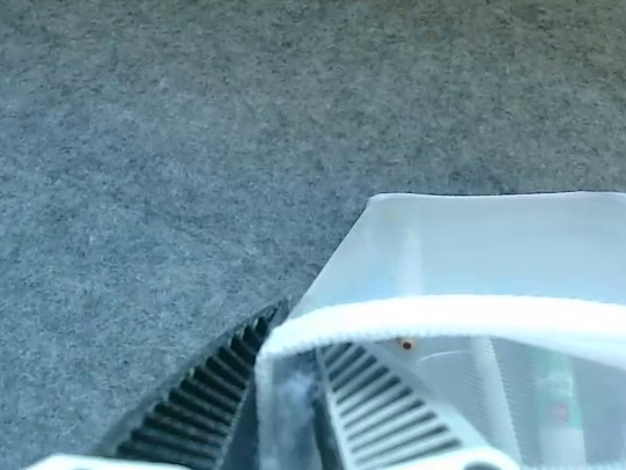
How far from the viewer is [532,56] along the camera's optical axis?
0.35m

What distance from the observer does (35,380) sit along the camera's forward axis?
25.6cm

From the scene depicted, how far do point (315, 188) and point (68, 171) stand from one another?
14.3cm

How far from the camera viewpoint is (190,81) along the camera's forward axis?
330 mm

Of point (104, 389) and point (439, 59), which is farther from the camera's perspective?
point (439, 59)

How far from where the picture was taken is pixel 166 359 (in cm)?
26.4

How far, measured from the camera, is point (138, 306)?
0.27 m

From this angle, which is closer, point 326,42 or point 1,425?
point 1,425

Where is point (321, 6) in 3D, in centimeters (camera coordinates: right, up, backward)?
(0.5, 15.6, -36.1)

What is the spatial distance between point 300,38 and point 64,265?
0.20m

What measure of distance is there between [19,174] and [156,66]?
0.347ft

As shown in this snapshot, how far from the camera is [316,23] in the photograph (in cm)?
35.4

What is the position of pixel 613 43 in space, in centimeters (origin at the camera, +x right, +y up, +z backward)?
(20.4, 13.0, -36.0)

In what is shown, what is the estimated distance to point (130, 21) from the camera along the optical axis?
1.138 feet

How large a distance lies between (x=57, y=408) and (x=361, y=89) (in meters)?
0.25

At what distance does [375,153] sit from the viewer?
317mm

